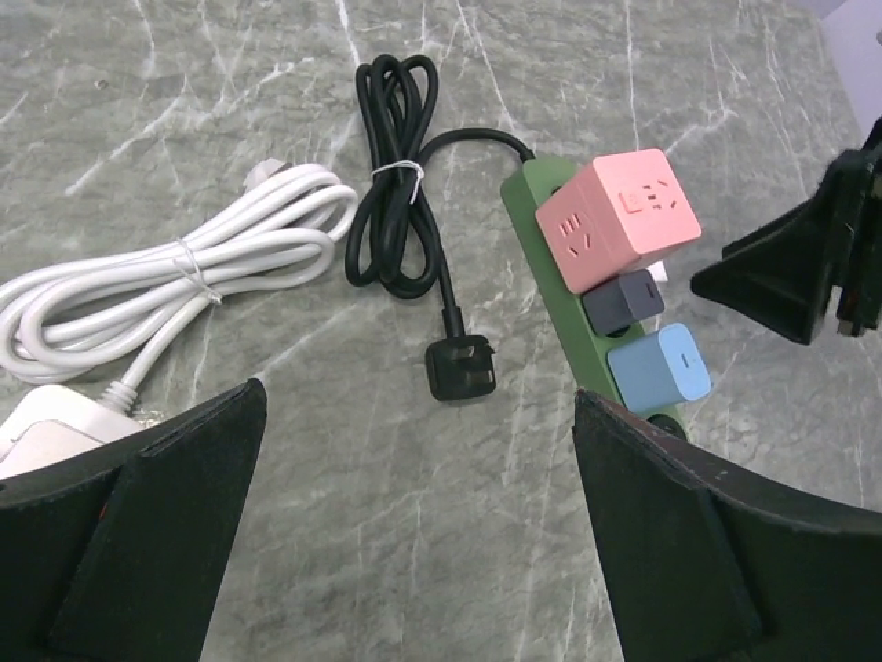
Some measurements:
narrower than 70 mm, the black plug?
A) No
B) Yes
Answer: B
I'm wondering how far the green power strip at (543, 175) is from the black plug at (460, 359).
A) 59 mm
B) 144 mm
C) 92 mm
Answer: B
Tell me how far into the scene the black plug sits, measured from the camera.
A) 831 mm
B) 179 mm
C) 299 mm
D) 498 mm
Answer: C
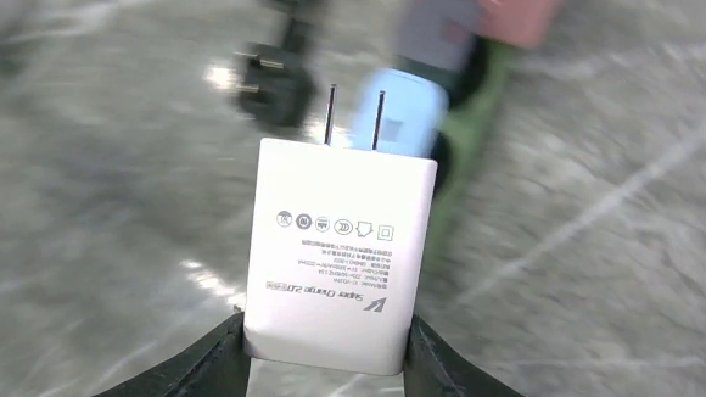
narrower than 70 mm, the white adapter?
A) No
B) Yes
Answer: B
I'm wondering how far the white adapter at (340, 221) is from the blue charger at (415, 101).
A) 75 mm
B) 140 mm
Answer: A
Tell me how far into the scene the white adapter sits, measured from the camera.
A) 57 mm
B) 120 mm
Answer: B
